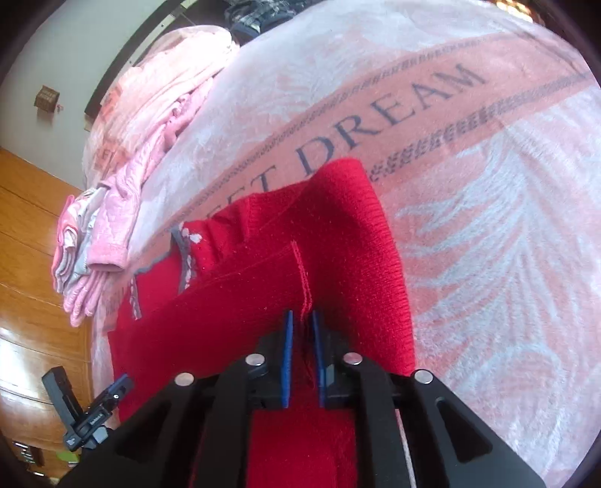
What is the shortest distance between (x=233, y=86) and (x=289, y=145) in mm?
362

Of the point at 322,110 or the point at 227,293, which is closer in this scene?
the point at 227,293

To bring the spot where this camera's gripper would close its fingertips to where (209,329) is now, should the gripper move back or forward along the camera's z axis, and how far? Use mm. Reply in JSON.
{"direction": "forward", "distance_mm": 35}

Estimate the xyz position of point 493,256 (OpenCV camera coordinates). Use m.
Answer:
(0.105, 0.001, 0.094)

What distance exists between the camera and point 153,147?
0.498 m

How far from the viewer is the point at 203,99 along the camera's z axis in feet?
1.590

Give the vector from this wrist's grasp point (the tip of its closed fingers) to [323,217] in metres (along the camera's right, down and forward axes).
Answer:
(0.012, -0.059, 0.003)

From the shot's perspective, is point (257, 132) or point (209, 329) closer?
point (209, 329)

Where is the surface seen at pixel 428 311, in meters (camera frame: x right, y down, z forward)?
(0.068, 0.029, 0.107)

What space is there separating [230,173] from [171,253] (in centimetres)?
12.8

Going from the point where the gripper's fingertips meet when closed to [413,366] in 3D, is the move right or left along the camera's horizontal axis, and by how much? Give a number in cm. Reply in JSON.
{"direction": "right", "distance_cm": 5.5}

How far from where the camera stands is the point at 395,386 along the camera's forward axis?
0.229ft

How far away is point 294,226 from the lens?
0.147 metres

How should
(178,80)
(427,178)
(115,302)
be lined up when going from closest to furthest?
(427,178)
(115,302)
(178,80)

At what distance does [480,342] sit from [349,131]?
0.607 ft

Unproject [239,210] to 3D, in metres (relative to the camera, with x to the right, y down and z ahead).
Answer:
(-0.054, -0.040, 0.197)

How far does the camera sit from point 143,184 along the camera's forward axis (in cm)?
50.2

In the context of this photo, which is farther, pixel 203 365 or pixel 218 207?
pixel 218 207

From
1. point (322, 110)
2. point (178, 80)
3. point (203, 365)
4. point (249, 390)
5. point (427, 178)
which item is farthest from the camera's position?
point (178, 80)

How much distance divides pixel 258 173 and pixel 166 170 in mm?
335

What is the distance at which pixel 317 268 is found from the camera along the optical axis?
0.129 metres

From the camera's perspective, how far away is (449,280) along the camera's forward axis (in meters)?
0.105

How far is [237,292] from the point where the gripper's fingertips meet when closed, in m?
0.055

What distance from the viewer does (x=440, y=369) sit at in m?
0.094

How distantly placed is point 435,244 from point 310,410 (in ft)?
0.396

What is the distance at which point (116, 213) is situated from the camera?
39.8cm

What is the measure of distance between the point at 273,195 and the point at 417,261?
0.406 feet
